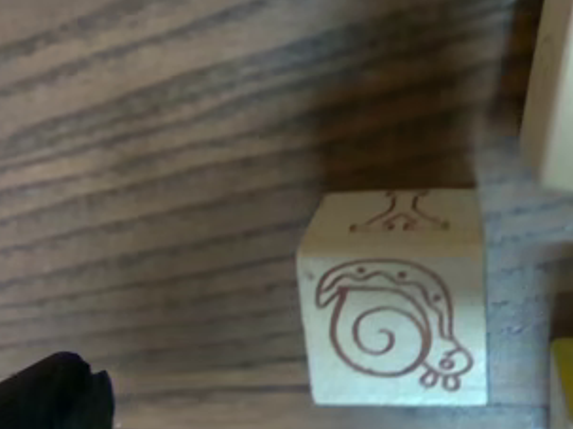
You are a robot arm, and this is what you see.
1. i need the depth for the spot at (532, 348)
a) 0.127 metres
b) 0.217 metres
a)
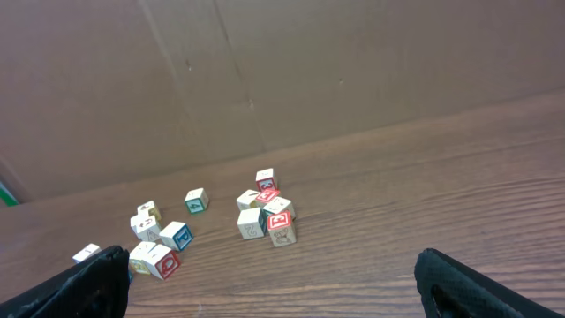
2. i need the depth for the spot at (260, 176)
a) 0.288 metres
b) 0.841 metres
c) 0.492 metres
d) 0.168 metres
c)
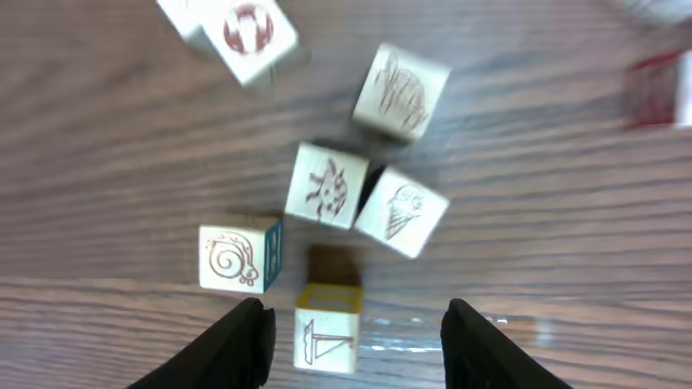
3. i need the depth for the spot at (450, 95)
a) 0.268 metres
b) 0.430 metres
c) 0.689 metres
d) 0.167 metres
d)
